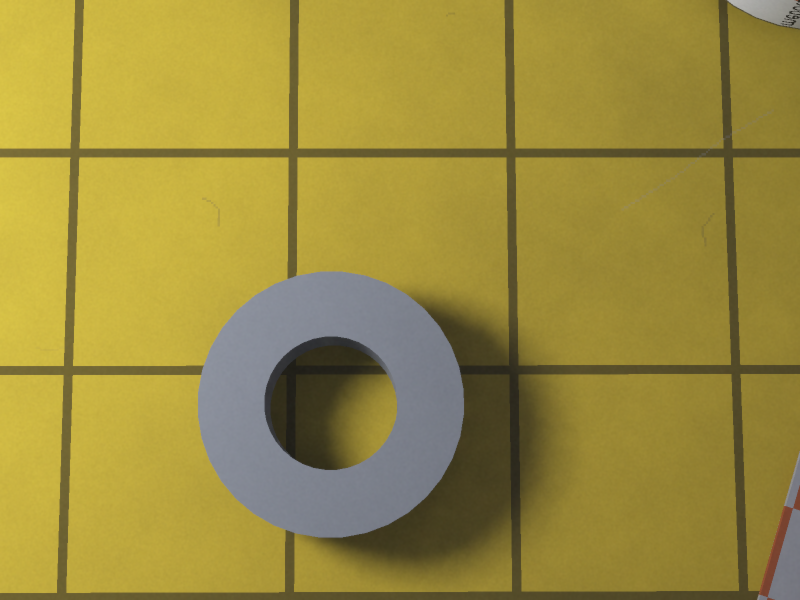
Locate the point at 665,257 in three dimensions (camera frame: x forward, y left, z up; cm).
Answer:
(37.6, -6.8, 1.1)

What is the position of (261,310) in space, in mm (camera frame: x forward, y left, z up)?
(354, 33, -3)

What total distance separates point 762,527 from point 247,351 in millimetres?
135

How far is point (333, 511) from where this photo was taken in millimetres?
347

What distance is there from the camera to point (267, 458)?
0.349 metres

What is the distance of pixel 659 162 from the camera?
1.246ft

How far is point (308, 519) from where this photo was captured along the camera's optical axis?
347 mm

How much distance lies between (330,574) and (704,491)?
9.6 cm

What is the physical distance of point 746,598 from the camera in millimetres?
364

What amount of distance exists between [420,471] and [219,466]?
4.8cm

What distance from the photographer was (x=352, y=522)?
347 mm

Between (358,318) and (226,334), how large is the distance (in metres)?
0.032

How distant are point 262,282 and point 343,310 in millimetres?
30

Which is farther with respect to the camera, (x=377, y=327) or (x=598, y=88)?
(x=598, y=88)

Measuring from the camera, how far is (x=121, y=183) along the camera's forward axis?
1.240ft

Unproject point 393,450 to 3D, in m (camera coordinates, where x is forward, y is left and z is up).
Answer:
(0.350, 0.002, -0.036)

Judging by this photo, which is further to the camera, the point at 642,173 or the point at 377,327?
the point at 642,173

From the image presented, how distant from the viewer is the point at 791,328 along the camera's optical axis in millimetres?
374

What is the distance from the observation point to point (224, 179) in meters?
0.378
